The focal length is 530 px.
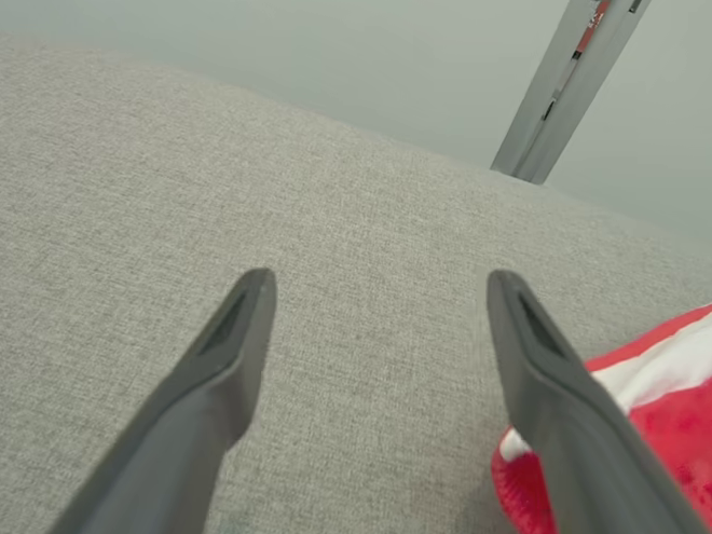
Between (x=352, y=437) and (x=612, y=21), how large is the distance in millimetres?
585

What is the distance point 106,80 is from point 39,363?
22.6cm

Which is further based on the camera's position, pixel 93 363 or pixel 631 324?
pixel 631 324

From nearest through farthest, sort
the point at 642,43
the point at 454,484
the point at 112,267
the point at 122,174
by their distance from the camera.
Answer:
the point at 454,484
the point at 112,267
the point at 122,174
the point at 642,43

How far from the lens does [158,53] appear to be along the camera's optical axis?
2.090 feet

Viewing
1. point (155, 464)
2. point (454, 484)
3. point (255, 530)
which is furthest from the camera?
point (454, 484)

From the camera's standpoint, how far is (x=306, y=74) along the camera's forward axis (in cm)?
63.7

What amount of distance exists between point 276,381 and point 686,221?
2.327 ft

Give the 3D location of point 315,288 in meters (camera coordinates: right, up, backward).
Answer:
(-0.017, -0.009, -0.228)

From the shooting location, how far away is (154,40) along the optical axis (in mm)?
630

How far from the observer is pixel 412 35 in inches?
23.46

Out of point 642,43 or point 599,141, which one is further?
point 599,141

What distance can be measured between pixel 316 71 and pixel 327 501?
0.565m

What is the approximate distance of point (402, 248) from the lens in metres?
0.265

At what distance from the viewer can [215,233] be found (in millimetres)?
239

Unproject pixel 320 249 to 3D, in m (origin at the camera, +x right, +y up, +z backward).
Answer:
(-0.016, 0.008, -0.248)

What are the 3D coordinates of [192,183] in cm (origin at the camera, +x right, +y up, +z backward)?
(-8.1, 4.2, -26.2)

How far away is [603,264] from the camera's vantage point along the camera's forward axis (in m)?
0.309

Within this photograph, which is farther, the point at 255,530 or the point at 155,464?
the point at 255,530

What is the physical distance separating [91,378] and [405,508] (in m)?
0.110

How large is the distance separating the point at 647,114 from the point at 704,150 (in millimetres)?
92

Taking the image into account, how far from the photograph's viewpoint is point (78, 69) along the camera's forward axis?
1.104 feet

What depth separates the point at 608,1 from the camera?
55.7 centimetres
